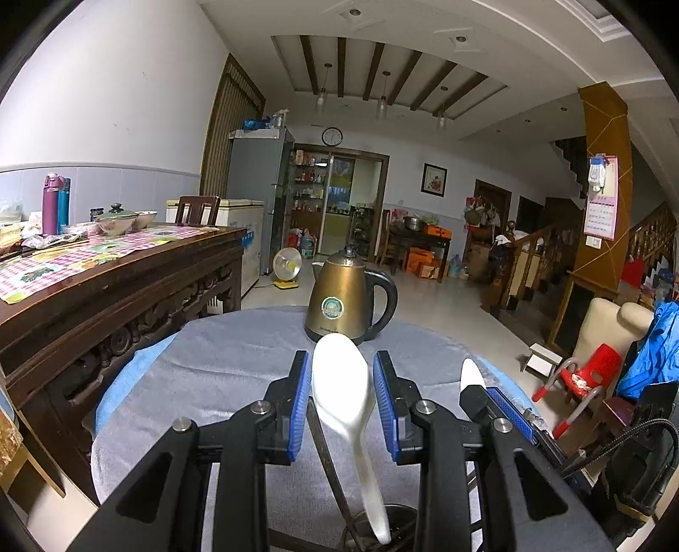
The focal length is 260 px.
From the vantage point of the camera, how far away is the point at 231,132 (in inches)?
98.86

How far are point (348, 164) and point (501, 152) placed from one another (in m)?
3.226

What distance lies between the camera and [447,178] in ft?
14.047

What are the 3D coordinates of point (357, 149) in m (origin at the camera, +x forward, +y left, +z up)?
(4.184, -0.339, 2.555)

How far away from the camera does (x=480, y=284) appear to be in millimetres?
4284

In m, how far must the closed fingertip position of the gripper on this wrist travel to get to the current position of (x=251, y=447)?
0.075

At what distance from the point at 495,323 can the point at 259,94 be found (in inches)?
174.18

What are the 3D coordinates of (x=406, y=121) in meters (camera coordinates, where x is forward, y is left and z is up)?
(3.769, -1.184, 2.996)

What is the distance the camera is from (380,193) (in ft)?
14.602

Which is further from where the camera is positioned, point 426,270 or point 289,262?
point 426,270

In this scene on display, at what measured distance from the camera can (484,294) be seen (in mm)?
3750

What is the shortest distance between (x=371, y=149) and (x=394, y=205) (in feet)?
3.667

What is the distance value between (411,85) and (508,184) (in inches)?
121.48

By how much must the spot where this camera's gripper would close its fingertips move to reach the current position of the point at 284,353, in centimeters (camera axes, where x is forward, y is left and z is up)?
(42.3, 12.0, -10.1)

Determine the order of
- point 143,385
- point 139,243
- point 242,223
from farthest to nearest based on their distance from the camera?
point 242,223 > point 139,243 > point 143,385

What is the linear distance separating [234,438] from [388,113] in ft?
15.529

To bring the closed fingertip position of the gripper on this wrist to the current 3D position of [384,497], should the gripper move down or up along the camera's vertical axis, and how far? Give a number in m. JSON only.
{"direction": "down", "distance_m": 0.228}

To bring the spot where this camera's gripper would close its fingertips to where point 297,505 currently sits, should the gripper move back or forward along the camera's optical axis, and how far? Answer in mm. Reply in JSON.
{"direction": "forward", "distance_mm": 98}

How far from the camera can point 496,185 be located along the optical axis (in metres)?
4.266

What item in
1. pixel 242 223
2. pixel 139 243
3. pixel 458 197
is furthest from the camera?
pixel 458 197

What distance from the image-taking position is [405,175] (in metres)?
4.307

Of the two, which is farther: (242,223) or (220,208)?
(242,223)

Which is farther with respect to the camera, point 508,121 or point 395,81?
point 508,121

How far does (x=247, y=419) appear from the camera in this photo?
7.2cm

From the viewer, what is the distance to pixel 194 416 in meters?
0.325

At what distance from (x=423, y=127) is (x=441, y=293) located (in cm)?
303.2

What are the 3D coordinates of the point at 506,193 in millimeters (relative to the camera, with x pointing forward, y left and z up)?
(4302, -3477, 2031)
